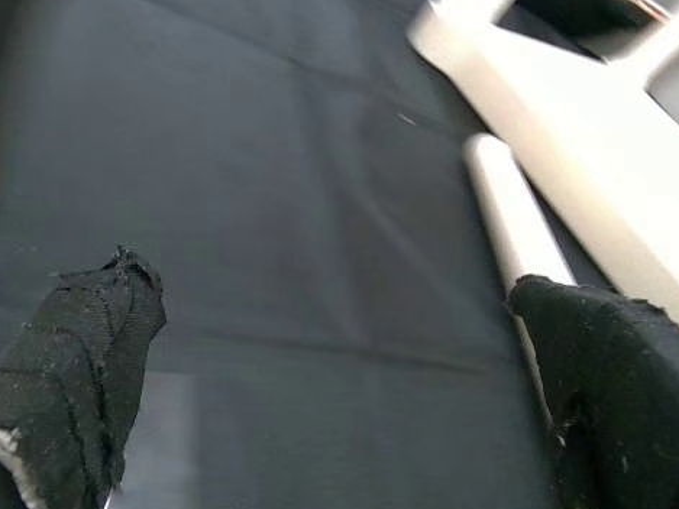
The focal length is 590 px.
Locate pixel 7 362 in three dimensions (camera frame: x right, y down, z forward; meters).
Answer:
(-0.038, 0.013, 0.066)

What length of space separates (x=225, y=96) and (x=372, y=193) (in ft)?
0.302

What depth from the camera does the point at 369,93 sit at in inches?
14.92

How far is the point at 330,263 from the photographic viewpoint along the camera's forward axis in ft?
0.846

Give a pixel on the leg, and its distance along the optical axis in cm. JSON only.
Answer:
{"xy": [511, 220], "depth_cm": 35.6}

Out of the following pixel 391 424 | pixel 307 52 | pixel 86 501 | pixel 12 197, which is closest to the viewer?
pixel 86 501

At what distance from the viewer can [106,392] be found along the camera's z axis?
0.074 m

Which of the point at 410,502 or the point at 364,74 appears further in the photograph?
the point at 364,74

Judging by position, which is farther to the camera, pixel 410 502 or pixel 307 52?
pixel 307 52

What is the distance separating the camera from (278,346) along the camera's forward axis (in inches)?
8.48

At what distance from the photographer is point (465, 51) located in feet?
1.517

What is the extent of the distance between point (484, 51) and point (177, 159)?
0.310 m

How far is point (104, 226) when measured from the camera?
8.17 inches

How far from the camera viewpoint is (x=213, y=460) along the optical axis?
18.0 cm

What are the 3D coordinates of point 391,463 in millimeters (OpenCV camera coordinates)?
(18, 74, 213)

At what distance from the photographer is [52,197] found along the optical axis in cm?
20.4

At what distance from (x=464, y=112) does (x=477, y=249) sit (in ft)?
0.518

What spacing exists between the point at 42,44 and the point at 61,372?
0.240m
